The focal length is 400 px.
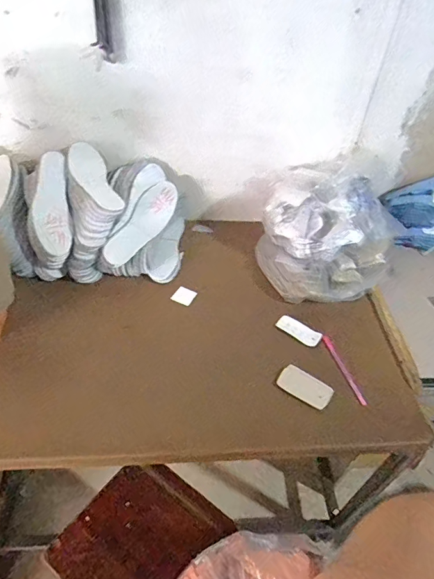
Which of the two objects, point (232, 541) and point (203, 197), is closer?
point (232, 541)

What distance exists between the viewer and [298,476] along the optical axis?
1.392m

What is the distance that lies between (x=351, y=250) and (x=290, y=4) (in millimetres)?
592

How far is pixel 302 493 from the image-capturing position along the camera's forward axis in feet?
4.546

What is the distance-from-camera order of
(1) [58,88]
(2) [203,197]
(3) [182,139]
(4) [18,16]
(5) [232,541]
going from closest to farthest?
(5) [232,541] < (4) [18,16] < (1) [58,88] < (3) [182,139] < (2) [203,197]

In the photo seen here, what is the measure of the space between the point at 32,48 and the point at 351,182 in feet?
2.650

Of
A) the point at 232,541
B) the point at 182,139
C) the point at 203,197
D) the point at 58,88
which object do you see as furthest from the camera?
the point at 203,197

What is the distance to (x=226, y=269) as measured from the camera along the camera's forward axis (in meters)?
1.078

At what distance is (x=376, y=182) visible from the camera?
1203mm

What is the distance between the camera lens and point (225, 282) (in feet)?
3.423

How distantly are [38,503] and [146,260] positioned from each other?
858mm

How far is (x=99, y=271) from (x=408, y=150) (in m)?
0.919

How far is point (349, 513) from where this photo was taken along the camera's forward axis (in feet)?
4.027

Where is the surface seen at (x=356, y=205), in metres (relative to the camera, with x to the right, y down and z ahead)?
(0.349, -0.208, 0.994)

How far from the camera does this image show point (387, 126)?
1119 mm

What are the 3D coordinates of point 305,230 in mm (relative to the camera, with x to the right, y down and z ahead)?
(221, -149, 999)

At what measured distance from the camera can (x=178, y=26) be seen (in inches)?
34.99

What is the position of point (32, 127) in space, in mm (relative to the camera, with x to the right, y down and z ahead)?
(-473, -416, 1025)

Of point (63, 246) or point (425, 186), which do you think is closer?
point (63, 246)

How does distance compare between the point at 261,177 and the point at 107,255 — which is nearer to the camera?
the point at 107,255

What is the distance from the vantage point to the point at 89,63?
2.992 feet

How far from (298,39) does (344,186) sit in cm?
38.6

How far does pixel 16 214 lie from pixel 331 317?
2.692 ft
